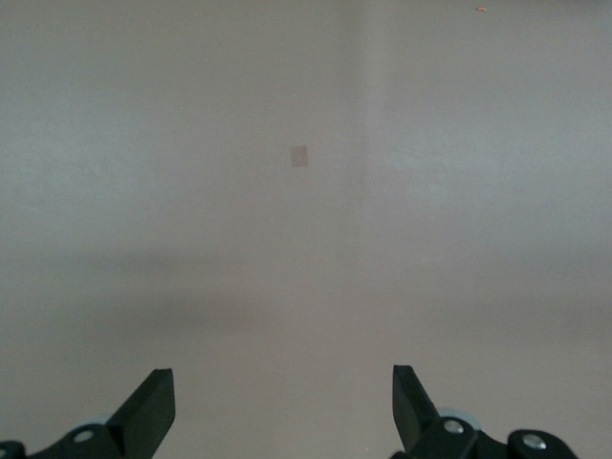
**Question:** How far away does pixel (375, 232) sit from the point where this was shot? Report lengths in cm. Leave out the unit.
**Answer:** 56.0

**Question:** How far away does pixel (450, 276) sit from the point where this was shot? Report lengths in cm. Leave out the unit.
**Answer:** 57.1

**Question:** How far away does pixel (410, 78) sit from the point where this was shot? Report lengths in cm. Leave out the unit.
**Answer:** 54.0

